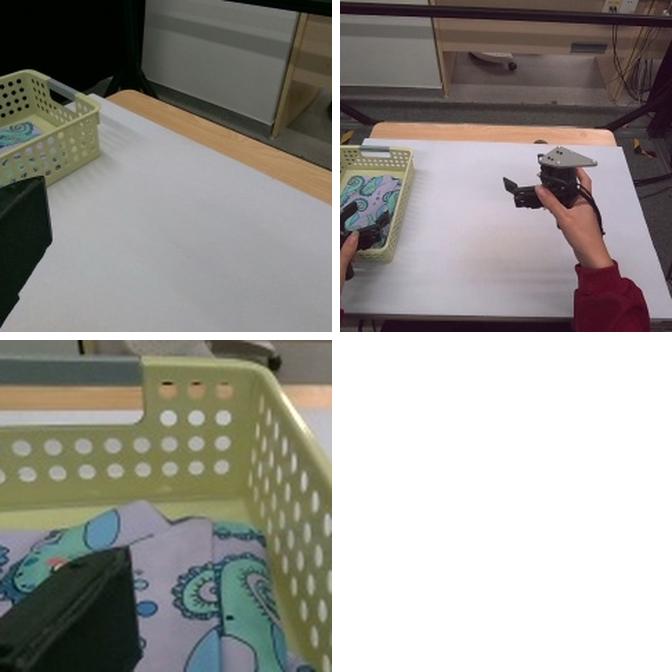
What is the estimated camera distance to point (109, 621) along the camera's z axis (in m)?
0.086

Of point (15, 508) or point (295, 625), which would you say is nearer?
point (295, 625)

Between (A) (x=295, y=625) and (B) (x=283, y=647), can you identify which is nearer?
(B) (x=283, y=647)

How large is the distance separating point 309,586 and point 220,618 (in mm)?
42

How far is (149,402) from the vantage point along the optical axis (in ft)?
0.936

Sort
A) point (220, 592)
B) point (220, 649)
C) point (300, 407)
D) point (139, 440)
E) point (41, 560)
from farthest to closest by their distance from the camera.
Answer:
1. point (300, 407)
2. point (139, 440)
3. point (41, 560)
4. point (220, 592)
5. point (220, 649)

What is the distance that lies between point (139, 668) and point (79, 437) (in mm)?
148

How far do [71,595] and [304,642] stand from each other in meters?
0.155

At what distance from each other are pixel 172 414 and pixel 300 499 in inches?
4.17

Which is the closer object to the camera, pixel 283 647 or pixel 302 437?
pixel 283 647

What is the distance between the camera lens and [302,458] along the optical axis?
214 mm

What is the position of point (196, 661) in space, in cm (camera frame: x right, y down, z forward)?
(1.1, 5.5, 18.0)

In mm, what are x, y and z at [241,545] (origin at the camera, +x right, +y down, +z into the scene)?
(36, 19, 243)

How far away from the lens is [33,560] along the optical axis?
233 millimetres

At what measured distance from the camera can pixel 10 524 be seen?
30.1 cm

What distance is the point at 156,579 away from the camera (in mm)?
218

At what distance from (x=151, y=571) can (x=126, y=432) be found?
0.100 metres

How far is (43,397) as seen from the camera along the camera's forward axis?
1.586 feet

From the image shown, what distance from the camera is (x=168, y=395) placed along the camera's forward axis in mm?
299

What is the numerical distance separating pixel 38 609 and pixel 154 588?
5.49 inches

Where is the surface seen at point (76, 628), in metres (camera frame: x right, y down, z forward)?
(-0.012, 0.017, 0.076)

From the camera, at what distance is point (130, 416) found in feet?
1.329

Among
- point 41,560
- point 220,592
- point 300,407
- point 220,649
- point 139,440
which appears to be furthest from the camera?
point 300,407
